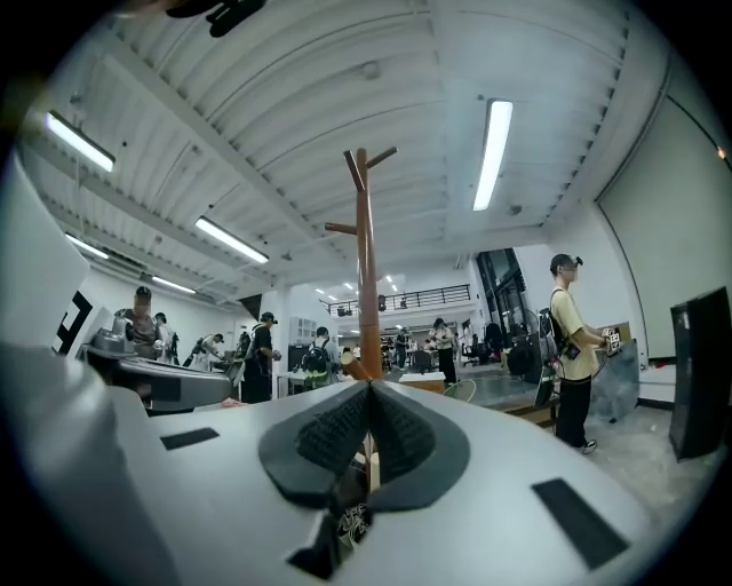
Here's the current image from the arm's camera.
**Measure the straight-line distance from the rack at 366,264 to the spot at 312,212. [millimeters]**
2448 mm

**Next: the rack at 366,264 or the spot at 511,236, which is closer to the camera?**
the rack at 366,264

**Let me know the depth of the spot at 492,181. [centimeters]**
138.9 cm

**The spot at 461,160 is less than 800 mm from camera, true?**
no

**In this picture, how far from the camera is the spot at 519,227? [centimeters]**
264.7 cm

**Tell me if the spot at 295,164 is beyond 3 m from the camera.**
no

